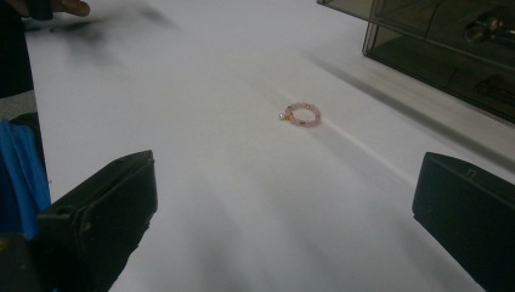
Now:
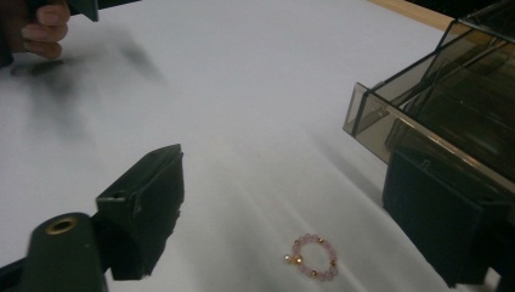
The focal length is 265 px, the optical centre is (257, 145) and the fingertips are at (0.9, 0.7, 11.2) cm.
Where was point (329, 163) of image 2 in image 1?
[316, 66]
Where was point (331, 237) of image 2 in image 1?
[316, 104]
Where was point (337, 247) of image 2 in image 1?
[320, 109]
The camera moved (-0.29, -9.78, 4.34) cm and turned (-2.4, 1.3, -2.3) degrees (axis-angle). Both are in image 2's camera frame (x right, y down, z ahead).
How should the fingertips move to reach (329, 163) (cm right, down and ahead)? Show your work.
In image 1: (316, 66)
Lens distortion: small
Corrected for the turn = (316, 66) rotated by (2.4, -1.3, 2.3) degrees = (314, 57)
Shift in y = 57 - 163 = -106 px
Pixels from centre = 57 - 145 = -88 px
Depth = (focal length · move down - pixels from centre · move ahead) / shift = (265 · (-9.78) - (-88) · 4.34) / (-106) = (-2591.7 - (-381.92)) / (-106) = -2209.78 / (-106) = 20.8 cm
Right of the camera = (x - centre x) · depth / focal length = (329 - 257) · 20.8 / 265 = 5.7 cm
Down from the camera = (y - centre y) · depth / focal length = (163 - 145) · 20.8 / 265 = 1.4 cm
Offset = (right, down, depth) - fingertips = (5.7, 1.4, 20.8) - (0.9, 0.7, 11.2) = (4.8, 0.7, 9.6) cm
Between the fingers? no
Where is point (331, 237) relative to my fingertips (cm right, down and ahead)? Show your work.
In image 1: (316, 104)
Lens distortion: small
Corrected for the turn = (316, 104) rotated by (2.4, -1.3, 2.3) degrees = (312, 95)
Shift in y = 95 - 237 = -142 px
Pixels from centre = 95 - 145 = -50 px
Depth = (focal length · move down - pixels from centre · move ahead) / shift = (265 · (-9.78) - (-50) · 4.34) / (-142) = (-2591.7 - (-217)) / (-142) = -2374.7 / (-142) = 16.7 cm
Right of the camera = (x - centre x) · depth / focal length = (331 - 257) · 16.7 / 265 = 4.7 cm
Down from the camera = (y - centre y) · depth / focal length = (237 - 145) · 16.7 / 265 = 5.8 cm
Offset = (right, down, depth) - fingertips = (4.7, 5.8, 16.7) - (0.9, 0.7, 11.2) = (3.8, 5.1, 5.5) cm
Between the fingers? no
